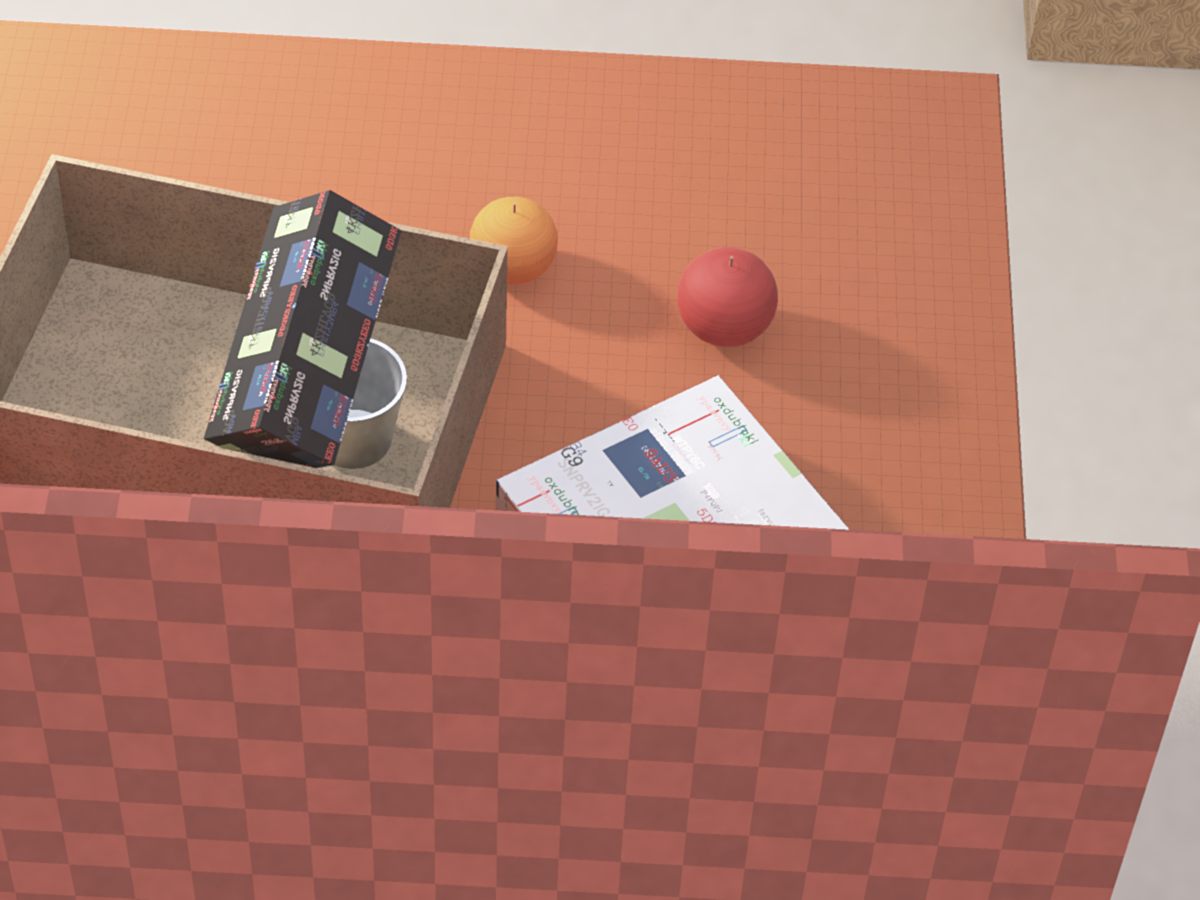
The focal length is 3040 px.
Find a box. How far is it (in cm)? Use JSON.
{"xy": [304, 331], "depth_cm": 227.2}
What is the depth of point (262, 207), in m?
2.431
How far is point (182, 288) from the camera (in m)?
2.521
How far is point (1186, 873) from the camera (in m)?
3.150
